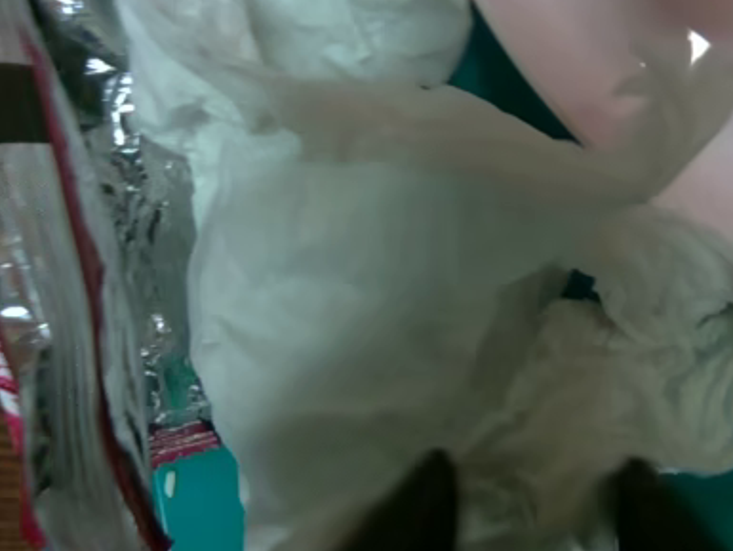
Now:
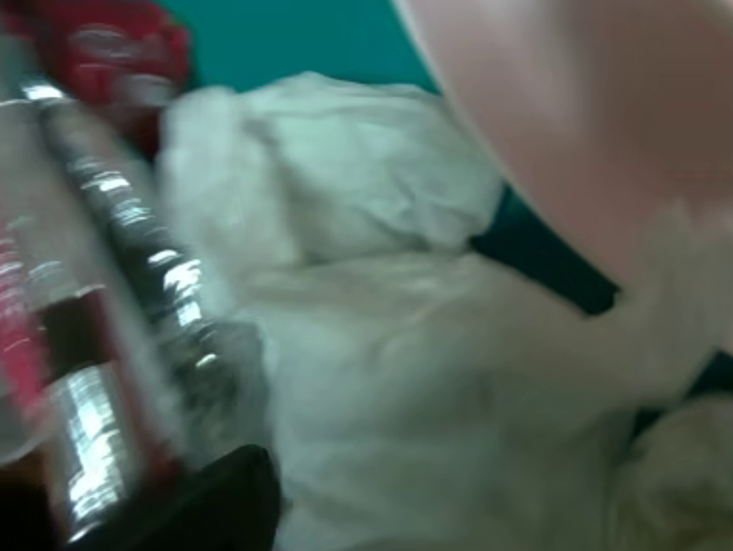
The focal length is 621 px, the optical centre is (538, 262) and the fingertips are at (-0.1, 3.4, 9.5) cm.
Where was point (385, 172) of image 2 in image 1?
[349, 10]
